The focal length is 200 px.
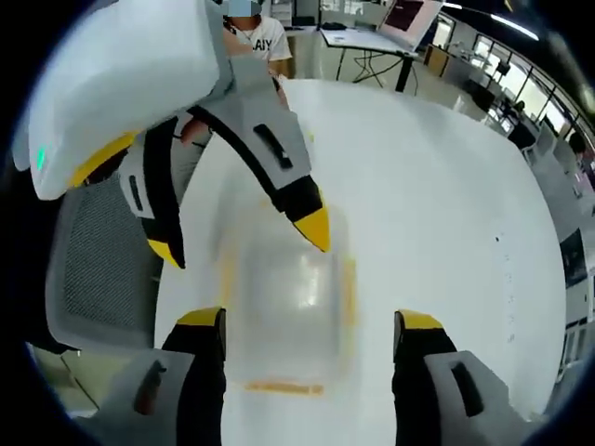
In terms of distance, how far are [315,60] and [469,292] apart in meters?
2.30

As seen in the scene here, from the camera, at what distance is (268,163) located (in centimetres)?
9.0

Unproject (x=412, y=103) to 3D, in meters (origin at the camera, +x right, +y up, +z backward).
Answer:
(0.320, 0.367, -0.441)

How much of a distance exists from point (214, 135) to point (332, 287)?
37.2cm

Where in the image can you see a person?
(251,37)

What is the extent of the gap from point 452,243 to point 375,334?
0.19 metres

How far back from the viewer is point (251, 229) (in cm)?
26.0

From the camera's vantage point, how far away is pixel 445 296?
21.6cm

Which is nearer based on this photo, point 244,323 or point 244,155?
point 244,155

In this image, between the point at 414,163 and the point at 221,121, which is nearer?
the point at 221,121

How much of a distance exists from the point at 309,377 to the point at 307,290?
109 millimetres

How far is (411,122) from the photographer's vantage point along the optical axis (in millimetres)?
388

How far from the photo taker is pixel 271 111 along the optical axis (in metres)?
0.07

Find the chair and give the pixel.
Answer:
(93, 269)

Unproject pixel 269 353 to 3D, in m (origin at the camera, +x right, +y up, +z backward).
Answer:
(-0.041, -0.147, -0.192)

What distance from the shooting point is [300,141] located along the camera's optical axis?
0.09m

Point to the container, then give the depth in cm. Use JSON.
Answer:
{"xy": [288, 307], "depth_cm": 21.7}

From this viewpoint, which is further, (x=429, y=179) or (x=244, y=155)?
(x=429, y=179)

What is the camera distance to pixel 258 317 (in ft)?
0.69

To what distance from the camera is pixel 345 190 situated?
0.29 meters
